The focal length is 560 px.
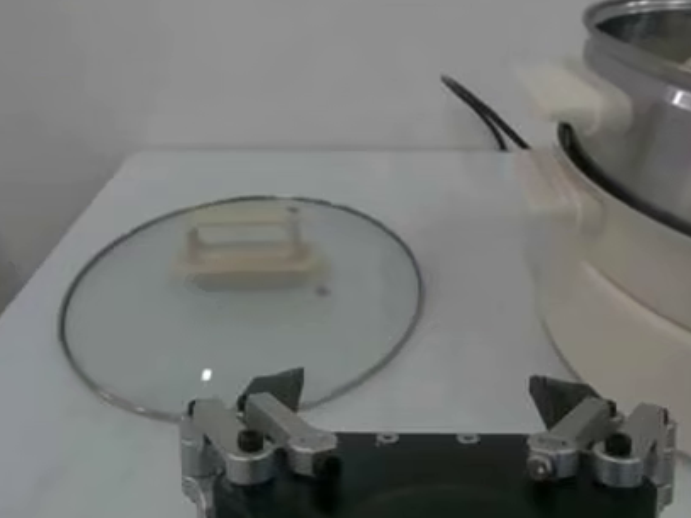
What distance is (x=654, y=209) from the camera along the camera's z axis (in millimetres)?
265

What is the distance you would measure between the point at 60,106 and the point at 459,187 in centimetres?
44.9

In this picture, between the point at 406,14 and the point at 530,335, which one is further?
the point at 406,14

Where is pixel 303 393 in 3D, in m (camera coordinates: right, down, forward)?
(-0.026, 0.084, 0.353)

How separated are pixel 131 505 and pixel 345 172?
40.0 centimetres

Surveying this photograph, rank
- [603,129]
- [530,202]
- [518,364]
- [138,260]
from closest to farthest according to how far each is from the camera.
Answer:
[603,129]
[530,202]
[518,364]
[138,260]

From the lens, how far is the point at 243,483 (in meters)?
0.144

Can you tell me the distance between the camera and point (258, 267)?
1.397 ft

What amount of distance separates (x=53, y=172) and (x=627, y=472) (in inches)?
27.75

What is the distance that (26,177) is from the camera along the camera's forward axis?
27.15 inches

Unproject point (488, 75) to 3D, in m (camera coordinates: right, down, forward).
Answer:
(0.157, -0.201, 0.600)

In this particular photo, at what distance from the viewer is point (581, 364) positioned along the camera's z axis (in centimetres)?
34.3

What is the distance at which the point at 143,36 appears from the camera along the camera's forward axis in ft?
1.950

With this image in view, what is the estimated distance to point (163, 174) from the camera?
2.036ft

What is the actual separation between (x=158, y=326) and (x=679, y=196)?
34.0cm

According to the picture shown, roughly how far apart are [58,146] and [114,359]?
15.23 inches

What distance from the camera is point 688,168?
0.243 metres

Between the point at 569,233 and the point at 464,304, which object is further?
the point at 464,304

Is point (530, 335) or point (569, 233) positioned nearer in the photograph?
point (569, 233)

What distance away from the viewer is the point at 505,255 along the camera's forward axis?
474 millimetres

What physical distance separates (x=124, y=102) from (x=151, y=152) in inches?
2.41

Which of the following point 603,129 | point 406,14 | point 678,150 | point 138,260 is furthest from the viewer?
point 406,14

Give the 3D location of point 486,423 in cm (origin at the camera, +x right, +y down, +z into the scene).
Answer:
(8.5, 9.9, 33.2)
